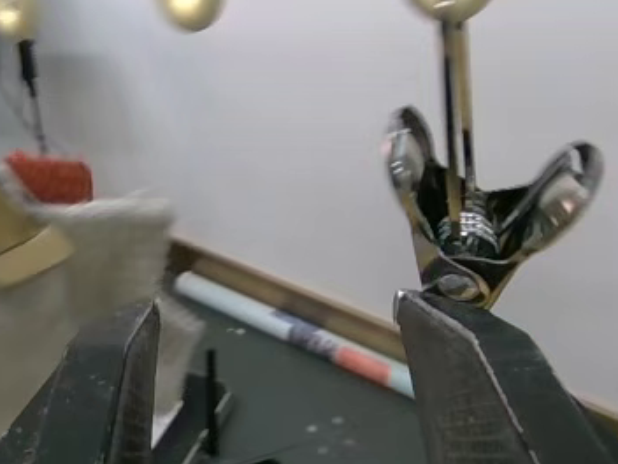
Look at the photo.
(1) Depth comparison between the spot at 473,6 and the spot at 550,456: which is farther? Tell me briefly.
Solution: Farther: the spot at 473,6
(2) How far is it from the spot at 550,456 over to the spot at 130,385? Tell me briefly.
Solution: 1.7 in or so.
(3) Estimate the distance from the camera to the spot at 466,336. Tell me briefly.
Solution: Close to 3.3 in.
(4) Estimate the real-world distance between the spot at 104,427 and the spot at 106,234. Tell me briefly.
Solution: 4.5 in or so.
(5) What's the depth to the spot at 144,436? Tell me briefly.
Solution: It's 3.1 in away.
